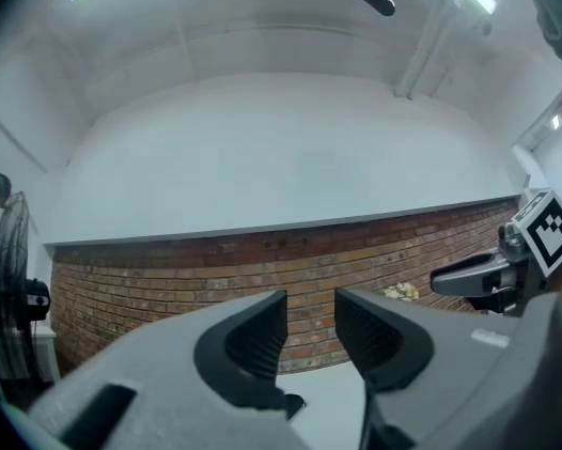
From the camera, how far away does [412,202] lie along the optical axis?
71.2cm

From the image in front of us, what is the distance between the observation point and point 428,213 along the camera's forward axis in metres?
0.83

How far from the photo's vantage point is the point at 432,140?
909 millimetres

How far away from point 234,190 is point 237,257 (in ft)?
1.08

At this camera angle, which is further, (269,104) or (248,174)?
(269,104)

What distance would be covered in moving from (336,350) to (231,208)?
2.696ft

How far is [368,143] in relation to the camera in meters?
0.87

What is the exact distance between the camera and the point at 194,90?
1218 millimetres

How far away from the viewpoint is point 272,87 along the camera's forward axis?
1.16 metres

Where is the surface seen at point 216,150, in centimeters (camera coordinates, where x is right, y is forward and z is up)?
(-39.4, 88.9, 43.6)

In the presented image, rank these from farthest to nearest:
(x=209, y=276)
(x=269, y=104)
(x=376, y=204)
(x=269, y=104) > (x=209, y=276) > (x=376, y=204)

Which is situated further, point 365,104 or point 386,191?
point 365,104

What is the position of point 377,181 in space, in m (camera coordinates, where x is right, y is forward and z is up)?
(0.528, 0.767, 0.240)

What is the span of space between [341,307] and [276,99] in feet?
4.68

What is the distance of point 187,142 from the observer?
93.4 centimetres

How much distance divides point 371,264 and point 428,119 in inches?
66.43

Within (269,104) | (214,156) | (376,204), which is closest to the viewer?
(376,204)

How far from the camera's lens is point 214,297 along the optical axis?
752mm

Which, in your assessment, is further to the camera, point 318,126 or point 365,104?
point 365,104

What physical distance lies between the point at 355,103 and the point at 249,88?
0.94 meters

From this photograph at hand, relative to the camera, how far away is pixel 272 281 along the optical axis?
765mm

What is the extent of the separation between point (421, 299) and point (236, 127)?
5.057ft

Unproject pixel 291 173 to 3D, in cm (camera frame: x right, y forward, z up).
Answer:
(4.9, 80.3, 26.4)
